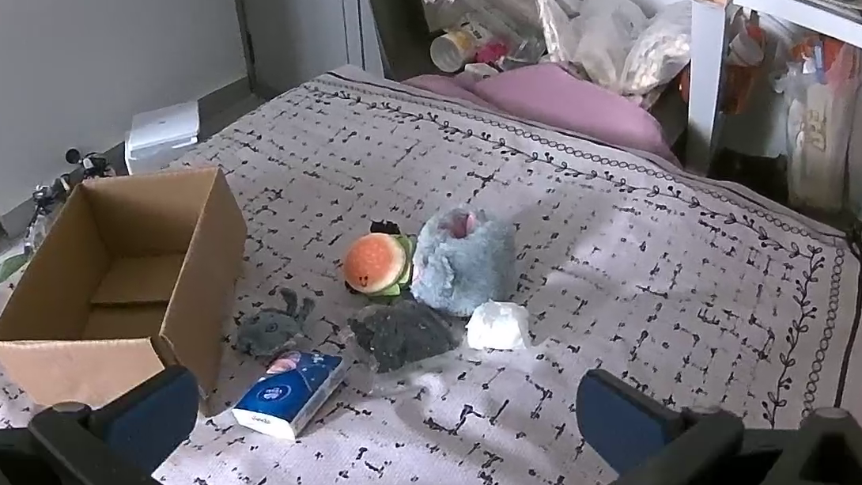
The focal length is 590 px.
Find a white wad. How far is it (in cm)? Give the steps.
Pixel: (497, 326)
Edges: (466, 325), (528, 325)
Size in the image = 528 - 466 = 62 px
Actual size ≈ 4.5 cm
Depth = focal length × actual size / size in the image = 590 × 4.5 / 62 = 42.8 cm
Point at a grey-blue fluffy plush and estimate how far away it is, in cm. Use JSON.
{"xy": [464, 257], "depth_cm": 44.8}
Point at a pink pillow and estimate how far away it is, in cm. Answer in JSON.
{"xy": [567, 103], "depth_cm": 73.3}
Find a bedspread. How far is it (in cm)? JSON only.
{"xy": [606, 245], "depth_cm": 51.5}
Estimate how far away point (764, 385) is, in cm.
38.3
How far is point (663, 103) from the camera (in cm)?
78.7
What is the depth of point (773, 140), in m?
0.93
